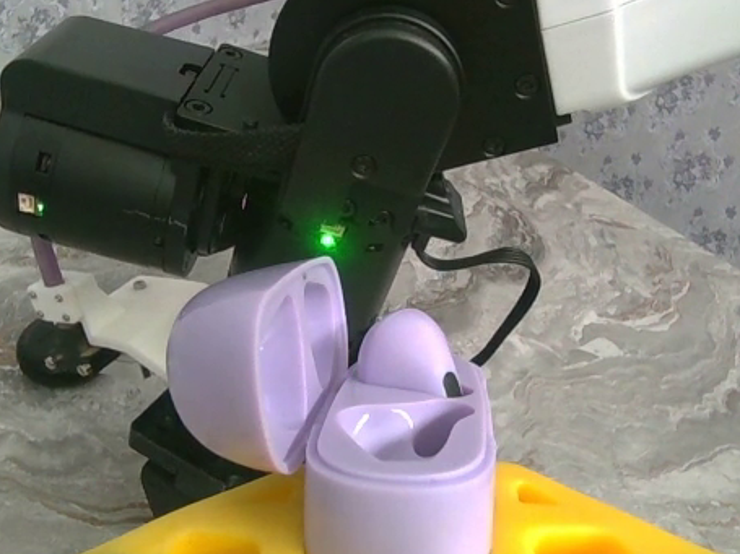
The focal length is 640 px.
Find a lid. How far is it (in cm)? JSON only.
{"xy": [257, 351], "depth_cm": 6.8}
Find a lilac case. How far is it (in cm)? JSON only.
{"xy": [394, 442], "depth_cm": 7.7}
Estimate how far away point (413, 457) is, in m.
0.076
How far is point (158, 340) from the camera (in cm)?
26.7
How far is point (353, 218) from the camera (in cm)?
16.9
